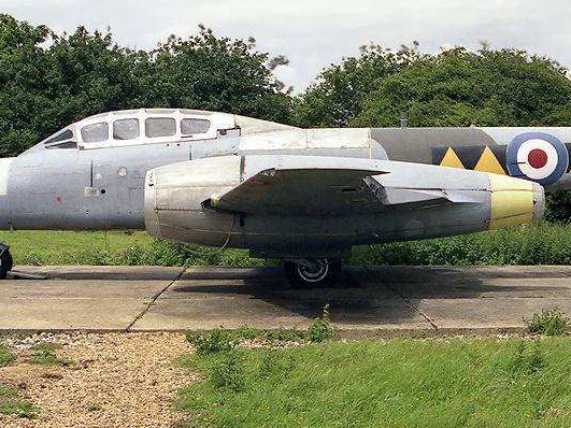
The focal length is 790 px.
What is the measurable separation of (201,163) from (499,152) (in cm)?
487

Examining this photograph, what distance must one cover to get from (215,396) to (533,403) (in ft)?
7.30

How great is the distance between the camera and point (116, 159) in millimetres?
11765

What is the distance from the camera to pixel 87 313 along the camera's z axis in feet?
30.1

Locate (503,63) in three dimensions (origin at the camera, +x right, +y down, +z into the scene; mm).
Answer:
(10197, -7008, 35746)

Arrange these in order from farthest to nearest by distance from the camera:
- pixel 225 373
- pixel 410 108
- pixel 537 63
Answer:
1. pixel 537 63
2. pixel 410 108
3. pixel 225 373

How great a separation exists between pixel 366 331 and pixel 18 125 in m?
22.1

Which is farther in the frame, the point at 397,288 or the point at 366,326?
the point at 397,288

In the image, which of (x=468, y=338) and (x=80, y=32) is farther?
(x=80, y=32)

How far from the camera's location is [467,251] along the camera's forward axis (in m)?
15.1

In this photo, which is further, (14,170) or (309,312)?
(14,170)

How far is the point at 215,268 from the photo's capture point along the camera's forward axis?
14.4 m

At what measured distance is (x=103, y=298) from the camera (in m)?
10.3

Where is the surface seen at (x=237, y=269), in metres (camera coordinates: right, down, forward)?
(-0.84, 0.98, 14.18)

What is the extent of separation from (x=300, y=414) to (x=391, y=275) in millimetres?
7968

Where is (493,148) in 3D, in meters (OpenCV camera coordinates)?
(3.29, -1.03, 12.19)

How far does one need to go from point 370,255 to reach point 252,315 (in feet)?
19.0

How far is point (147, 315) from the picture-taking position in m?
9.07

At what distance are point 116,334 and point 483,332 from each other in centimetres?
372

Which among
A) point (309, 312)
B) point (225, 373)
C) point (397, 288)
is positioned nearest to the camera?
point (225, 373)

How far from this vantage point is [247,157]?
10144 millimetres

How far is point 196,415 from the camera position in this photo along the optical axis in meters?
5.38

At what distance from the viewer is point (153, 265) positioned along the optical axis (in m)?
14.8
